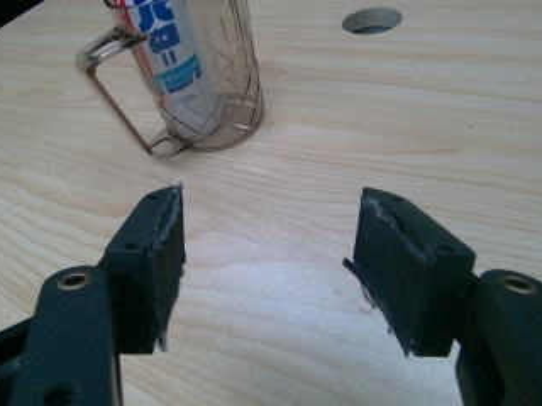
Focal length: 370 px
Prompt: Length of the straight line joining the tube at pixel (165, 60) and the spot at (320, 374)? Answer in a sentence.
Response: I'd say 172 millimetres.

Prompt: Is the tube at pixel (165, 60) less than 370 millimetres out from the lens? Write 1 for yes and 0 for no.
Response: 1

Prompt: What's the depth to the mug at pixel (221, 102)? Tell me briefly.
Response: Somewhere near 223 millimetres.

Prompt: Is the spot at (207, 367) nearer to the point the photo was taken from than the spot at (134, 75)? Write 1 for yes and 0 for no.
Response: 1

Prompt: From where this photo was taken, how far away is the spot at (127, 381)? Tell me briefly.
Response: Depth: 158 millimetres.

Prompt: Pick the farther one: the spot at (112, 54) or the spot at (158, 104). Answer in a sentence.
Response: That would be the spot at (158, 104).

